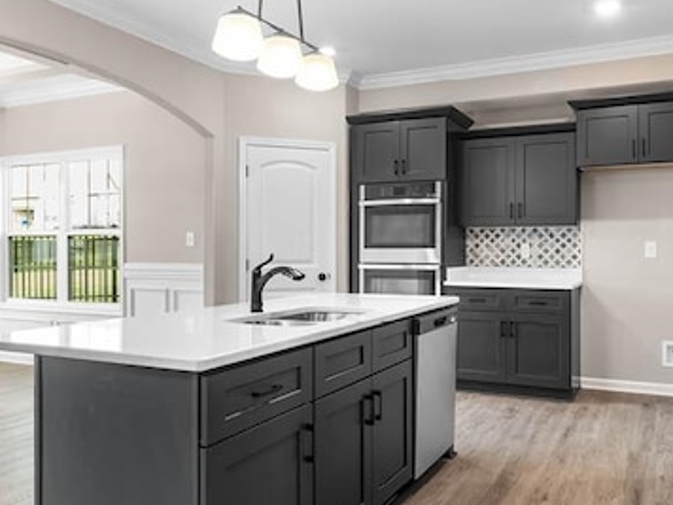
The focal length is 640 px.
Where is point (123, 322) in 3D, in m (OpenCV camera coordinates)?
(-0.76, 0.25, 2.32)

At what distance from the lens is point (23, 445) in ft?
12.8

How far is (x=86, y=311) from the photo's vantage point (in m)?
6.41

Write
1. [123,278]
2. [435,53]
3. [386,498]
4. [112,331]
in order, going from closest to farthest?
1. [112,331]
2. [386,498]
3. [435,53]
4. [123,278]

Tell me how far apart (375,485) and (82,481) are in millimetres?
1215

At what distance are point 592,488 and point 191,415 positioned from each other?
7.47ft

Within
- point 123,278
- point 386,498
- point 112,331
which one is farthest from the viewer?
point 123,278

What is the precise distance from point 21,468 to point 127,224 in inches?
120

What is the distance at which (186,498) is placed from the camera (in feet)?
5.40

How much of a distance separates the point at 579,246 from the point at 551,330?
2.99ft

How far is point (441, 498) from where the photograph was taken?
2.96 metres

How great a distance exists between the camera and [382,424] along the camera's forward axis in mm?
2670

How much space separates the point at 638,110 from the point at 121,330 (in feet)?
13.6

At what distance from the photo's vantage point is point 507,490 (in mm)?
3036

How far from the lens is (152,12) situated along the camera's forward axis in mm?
4263

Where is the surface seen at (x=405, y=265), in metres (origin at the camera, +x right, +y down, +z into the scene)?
(0.59, 0.11, 5.36)

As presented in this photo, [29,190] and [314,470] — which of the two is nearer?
[314,470]

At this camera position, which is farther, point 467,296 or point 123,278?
point 123,278

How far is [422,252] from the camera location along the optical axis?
5305mm

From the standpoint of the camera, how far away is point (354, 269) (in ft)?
18.2

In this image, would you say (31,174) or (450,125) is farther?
(31,174)

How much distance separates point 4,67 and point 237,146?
2.17m

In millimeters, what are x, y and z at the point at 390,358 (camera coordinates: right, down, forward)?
(233, 453, 2711)
